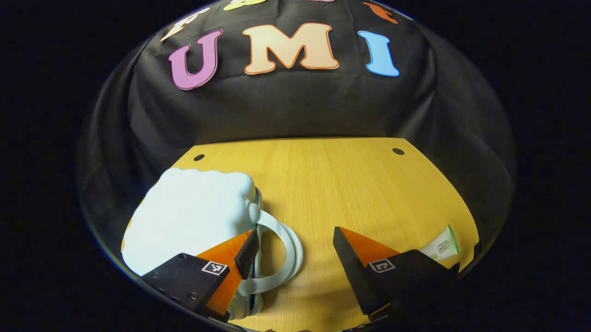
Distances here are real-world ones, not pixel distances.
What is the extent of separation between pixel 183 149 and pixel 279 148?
0.55m

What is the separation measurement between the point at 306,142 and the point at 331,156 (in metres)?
0.14

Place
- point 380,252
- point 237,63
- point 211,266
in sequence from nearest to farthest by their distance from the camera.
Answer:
point 211,266 → point 380,252 → point 237,63

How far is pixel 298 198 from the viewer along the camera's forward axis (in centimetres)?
35.1

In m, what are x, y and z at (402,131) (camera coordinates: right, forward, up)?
(0.531, 0.577, 0.213)

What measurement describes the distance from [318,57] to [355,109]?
27.7 cm

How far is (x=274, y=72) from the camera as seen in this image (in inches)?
16.32

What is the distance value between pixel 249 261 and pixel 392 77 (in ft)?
2.43

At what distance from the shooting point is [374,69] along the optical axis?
0.39m

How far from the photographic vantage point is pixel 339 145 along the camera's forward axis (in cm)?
56.3

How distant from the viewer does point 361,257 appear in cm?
8.0

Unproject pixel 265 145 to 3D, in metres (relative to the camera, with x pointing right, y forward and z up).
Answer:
(-0.122, 0.576, 0.104)

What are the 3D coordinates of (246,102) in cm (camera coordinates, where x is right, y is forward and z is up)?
(-19.0, 49.1, 29.0)

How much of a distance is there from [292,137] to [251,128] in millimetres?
178

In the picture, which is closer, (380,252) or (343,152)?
(380,252)

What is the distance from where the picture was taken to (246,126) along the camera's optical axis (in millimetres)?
572

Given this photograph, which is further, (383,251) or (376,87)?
(376,87)

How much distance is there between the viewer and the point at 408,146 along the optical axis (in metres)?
0.56

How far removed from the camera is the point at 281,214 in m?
0.31

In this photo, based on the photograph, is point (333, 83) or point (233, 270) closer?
point (233, 270)

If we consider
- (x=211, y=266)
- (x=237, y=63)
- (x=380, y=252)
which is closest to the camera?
(x=211, y=266)

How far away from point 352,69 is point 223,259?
2.163 ft

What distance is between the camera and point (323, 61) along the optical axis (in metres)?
0.39
